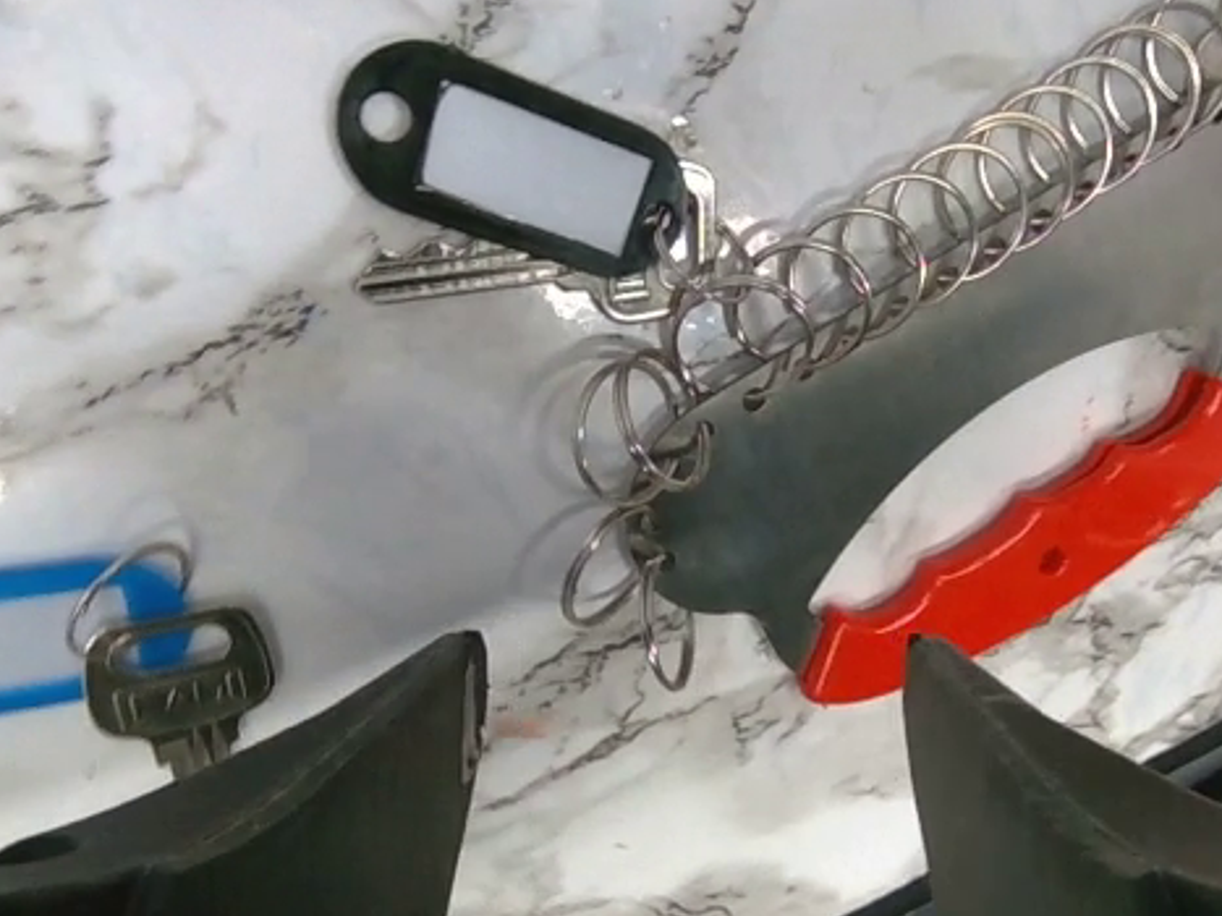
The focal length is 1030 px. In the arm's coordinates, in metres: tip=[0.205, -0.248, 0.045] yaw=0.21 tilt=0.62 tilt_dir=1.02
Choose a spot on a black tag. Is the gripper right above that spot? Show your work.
Black tag: at (461, 145)
Spot straight below the gripper: (608, 563)
Error right in the image ≈ -0.019 m
Error up in the image ≈ 0.068 m
Image right, in the arm's axes = (cos(yaw), sin(yaw)) = (cos(0.21), sin(0.21)) = (0.978, 0.208)
Image up, in the arm's axes = (-sin(yaw), cos(yaw)) = (-0.208, 0.978)
Move = error right × image right + error up × image up = -0.019 × (0.978, 0.208) + 0.068 × (-0.208, 0.978) = (-0.033, 0.063) m
Target = tip + move = (0.205, -0.248) + (-0.033, 0.063) = (0.172, -0.185) m
Length of the move = √((-0.033)² + 0.063²) = 0.071 m
Lined up (within 0.02 m)? 0.071 ≥ 0.02, so no
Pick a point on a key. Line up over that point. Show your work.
Key: at (184, 707)
Spot straight below the gripper: (608, 563)
Error right in the image ≈ -0.068 m
Error up in the image ≈ -0.008 m
Image right, in the arm's axes = (cos(yaw), sin(yaw)) = (cos(0.21), sin(0.21)) = (0.978, 0.208)
Image up, in the arm's axes = (-sin(yaw), cos(yaw)) = (-0.208, 0.978)
Move = error right × image right + error up × image up = -0.068 × (0.978, 0.208) + (-0.008) × (-0.208, 0.978) = (-0.065, -0.022) m
Target = tip + move = (0.205, -0.248) + (-0.065, -0.022) = (0.140, -0.270) m
Length of the move = √((-0.065)² + (-0.022)²) = 0.069 m
Lined up to begin with (within 0.02 m)? 0.069 ≥ 0.02, so no
